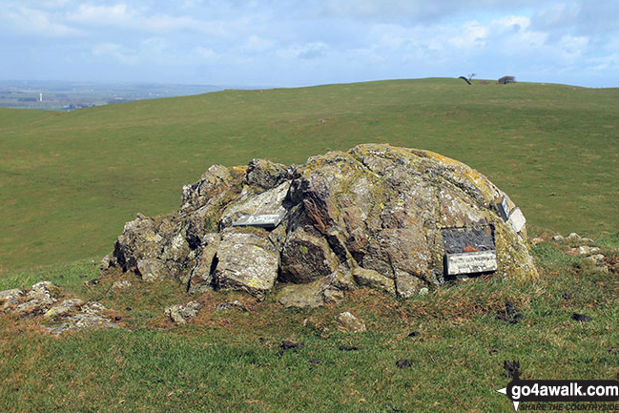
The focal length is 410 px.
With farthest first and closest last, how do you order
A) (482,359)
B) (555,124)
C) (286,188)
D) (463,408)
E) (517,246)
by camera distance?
1. (555,124)
2. (286,188)
3. (517,246)
4. (482,359)
5. (463,408)

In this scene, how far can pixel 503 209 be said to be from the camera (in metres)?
19.3

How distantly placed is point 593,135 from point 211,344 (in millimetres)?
69106

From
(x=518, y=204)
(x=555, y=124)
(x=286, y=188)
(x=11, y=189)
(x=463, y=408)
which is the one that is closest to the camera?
(x=463, y=408)

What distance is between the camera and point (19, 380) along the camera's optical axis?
33.6ft

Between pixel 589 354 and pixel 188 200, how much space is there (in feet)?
70.3

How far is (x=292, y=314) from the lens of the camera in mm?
15023

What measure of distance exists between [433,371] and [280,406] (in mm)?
3948

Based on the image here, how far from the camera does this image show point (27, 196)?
49722mm

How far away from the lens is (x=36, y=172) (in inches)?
2395

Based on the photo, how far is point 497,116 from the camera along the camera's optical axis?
7759cm

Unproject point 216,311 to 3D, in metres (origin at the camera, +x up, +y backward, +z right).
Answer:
(-3.94, -15.40, -3.47)

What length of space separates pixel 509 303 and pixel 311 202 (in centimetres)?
844

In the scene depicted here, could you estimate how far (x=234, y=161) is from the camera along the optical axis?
61.9 meters

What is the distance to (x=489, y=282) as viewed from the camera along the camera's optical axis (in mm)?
15745

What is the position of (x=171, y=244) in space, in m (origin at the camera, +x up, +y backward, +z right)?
(-2.02, -21.70, -7.32)

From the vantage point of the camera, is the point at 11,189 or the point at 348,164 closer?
the point at 348,164

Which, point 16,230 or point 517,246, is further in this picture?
point 16,230

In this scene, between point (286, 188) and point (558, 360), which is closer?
point (558, 360)

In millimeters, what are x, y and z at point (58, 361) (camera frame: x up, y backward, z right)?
(-4201, -11093, -6779)

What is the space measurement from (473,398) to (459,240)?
8386mm

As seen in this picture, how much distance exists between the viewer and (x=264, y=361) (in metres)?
11.5

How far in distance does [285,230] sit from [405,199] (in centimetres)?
549
